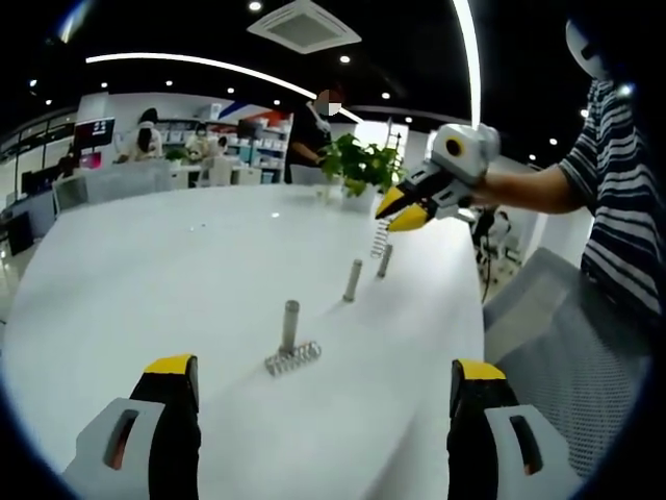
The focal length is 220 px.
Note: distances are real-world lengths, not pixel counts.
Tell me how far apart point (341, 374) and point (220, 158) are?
9.380 ft

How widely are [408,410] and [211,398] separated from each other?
0.162m

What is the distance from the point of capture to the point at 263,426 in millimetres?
121

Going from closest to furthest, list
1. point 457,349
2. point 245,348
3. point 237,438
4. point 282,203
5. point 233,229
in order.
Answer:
point 237,438
point 245,348
point 457,349
point 233,229
point 282,203

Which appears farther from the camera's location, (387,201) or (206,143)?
(206,143)

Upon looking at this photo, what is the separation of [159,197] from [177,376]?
37.63 inches

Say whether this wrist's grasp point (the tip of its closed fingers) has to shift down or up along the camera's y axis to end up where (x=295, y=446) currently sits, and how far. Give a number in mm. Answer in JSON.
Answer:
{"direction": "down", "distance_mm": 71}

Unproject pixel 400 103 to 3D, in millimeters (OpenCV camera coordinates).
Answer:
(1511, -3274, 3648)

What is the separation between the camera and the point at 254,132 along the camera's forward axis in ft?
10.815

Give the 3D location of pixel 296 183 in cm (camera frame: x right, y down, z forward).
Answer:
(-23.4, -53.9, 151.7)

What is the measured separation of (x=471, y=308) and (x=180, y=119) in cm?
549.9

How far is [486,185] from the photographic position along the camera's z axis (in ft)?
0.806

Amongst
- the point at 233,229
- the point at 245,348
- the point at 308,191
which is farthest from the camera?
the point at 308,191

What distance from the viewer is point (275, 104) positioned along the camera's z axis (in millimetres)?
4475

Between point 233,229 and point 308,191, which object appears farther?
point 308,191

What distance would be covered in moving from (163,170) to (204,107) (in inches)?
177.79

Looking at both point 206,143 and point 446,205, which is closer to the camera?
point 446,205

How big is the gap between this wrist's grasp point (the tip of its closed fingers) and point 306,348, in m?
0.095

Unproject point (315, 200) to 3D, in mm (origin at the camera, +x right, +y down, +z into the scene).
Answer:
(-60, -271, 1005)

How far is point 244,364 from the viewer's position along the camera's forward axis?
17.0 cm

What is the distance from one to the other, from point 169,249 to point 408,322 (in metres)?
0.416

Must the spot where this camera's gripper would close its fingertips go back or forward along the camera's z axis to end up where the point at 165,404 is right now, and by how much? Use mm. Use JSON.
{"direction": "back", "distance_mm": 66}

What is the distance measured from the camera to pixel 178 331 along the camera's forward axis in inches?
7.08

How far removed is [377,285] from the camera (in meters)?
0.350

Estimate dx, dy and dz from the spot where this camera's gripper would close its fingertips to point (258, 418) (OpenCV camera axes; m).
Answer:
(-0.055, 0.059, 0.010)

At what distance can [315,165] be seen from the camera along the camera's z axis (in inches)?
56.36

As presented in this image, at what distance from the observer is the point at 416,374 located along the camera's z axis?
189 mm
